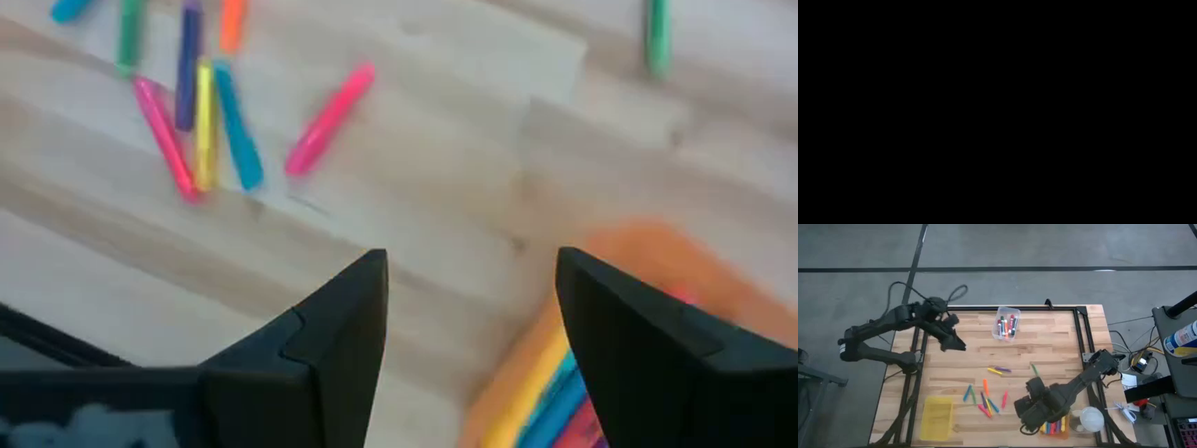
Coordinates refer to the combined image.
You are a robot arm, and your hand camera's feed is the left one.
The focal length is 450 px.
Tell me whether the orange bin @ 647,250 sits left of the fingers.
no

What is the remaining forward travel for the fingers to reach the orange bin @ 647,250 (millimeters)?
158 millimeters

